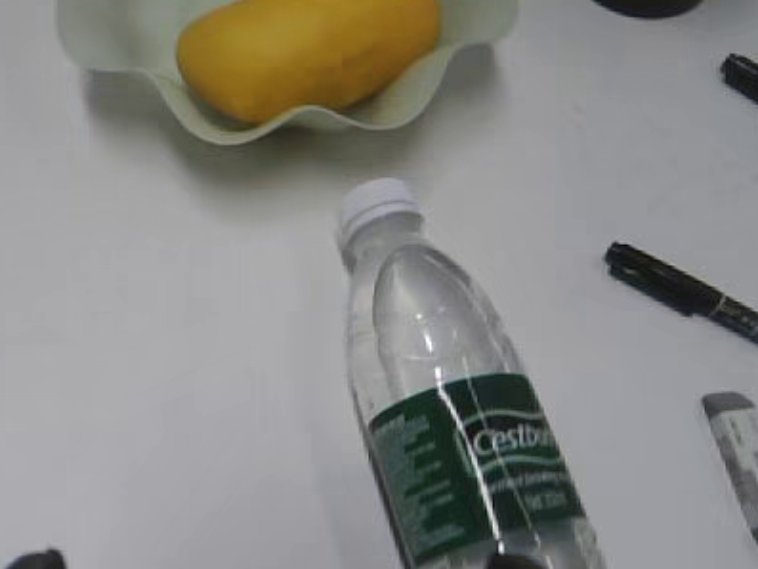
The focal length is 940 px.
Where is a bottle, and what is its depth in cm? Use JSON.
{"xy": [468, 461], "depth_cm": 30.7}
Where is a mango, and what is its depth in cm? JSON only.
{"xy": [336, 25], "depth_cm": 39.3}
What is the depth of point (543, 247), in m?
0.408
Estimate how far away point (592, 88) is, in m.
0.450
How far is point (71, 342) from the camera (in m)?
0.377
